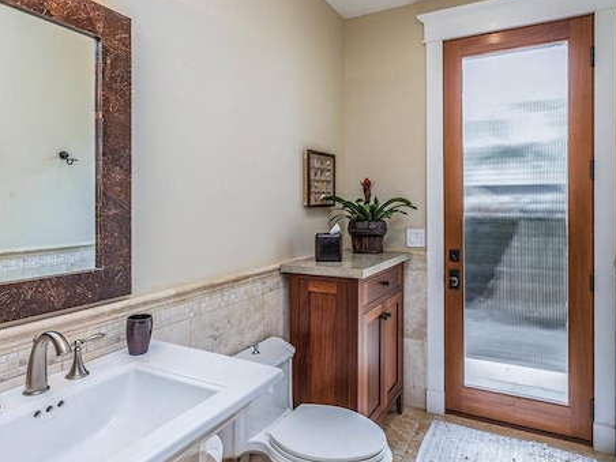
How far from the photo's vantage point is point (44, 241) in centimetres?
117

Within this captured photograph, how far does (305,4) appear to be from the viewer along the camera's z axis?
2242mm

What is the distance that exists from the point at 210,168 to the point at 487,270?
1.62 meters

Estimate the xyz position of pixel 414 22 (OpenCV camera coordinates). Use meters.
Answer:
(0.67, -1.31, 2.37)

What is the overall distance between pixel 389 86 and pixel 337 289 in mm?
1390

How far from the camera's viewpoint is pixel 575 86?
195 cm

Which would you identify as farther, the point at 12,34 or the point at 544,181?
the point at 544,181

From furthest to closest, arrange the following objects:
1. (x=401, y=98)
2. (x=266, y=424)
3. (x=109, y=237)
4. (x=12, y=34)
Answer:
(x=401, y=98) → (x=266, y=424) → (x=109, y=237) → (x=12, y=34)

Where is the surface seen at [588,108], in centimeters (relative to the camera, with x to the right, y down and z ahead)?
(148, -64, 193)

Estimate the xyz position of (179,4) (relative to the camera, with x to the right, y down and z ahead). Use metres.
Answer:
(-0.47, -0.84, 1.49)

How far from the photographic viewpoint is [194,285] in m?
1.57

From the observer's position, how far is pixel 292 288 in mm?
2066

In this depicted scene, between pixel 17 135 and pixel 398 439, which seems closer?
pixel 17 135

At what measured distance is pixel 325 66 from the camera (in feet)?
8.04

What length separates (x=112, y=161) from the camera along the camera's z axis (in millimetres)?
1294

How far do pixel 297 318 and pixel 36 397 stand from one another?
117 cm

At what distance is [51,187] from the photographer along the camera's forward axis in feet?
3.88

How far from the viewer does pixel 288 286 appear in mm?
2084

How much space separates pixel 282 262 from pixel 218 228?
1.59ft

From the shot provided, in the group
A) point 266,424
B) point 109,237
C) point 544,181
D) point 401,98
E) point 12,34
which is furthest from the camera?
point 401,98

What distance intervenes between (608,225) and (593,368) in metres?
0.76

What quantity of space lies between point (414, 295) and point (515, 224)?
2.40 feet
